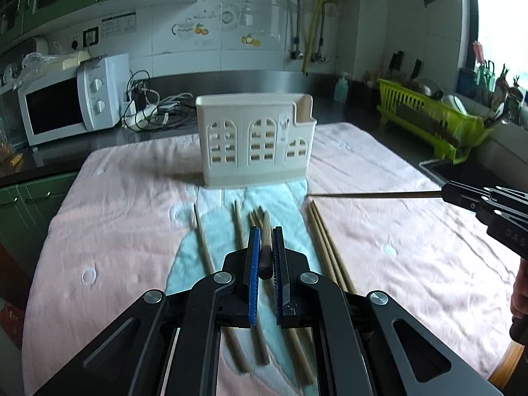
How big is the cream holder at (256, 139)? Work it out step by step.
Actual size ≈ 18.8 cm
Edge pixels: (200, 142), (314, 137)
Size in pixels = √((314 - 200)² + (142 - 137)²) = 114 px
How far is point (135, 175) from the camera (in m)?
0.387
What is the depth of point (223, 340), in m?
0.171
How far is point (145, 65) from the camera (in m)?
0.842
